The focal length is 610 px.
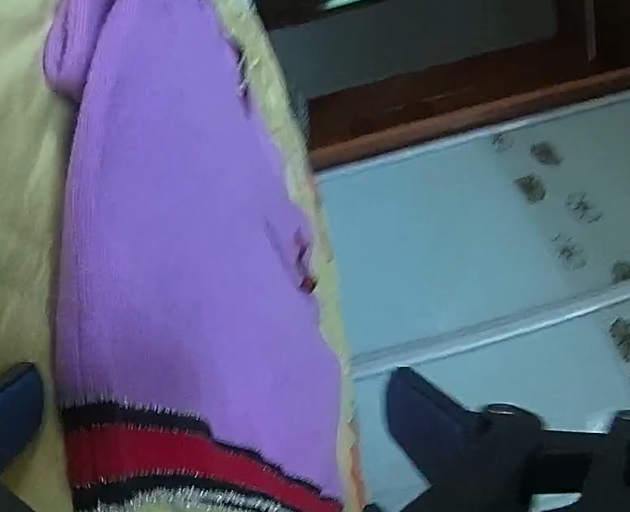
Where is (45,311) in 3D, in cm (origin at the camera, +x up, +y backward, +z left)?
(-1.6, -15.2, 7.2)

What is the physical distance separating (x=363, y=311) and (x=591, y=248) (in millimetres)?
596

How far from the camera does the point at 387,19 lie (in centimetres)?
356.4

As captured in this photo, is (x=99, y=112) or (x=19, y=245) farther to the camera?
(x=99, y=112)

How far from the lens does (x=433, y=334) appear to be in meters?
1.362

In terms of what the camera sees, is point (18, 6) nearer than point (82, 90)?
Yes

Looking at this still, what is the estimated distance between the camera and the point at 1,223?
13.8cm

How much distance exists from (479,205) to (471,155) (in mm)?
235

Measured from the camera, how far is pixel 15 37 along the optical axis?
0.158 m

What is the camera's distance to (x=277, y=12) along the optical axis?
13.957 ft

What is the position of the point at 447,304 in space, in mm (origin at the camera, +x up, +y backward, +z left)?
(-114, -1412, -313)

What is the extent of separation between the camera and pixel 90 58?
200 millimetres

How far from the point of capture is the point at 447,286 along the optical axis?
1.456 metres

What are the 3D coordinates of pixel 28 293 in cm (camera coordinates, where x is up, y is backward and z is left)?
(-1.0, -14.6, 7.4)

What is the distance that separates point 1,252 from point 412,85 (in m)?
3.149

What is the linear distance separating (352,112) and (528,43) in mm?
1165

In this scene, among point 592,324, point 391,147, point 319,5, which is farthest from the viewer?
point 319,5

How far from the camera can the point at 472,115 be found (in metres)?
1.848

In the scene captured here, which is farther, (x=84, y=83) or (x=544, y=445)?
(x=84, y=83)

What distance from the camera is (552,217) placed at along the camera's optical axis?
59.71 inches

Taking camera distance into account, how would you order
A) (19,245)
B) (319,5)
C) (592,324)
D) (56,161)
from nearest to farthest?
1. (19,245)
2. (56,161)
3. (592,324)
4. (319,5)

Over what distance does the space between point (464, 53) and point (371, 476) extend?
9.246 ft

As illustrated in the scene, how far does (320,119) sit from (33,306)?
9.596ft
